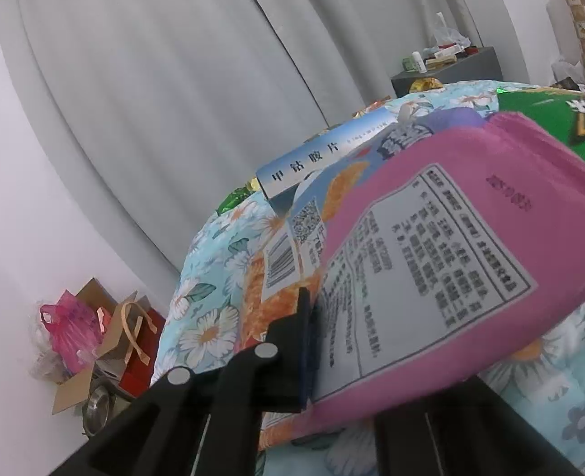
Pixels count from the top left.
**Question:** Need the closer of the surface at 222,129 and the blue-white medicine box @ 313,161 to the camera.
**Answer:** The blue-white medicine box @ 313,161.

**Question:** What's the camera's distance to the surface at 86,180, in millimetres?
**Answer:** About 823 mm.

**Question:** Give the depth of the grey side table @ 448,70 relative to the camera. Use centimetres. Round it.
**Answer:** About 88 cm.

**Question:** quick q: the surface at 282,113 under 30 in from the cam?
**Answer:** No.

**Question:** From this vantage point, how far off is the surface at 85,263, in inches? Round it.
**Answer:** About 31 in.

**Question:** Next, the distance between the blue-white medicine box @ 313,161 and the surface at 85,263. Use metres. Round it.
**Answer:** About 0.96 m.

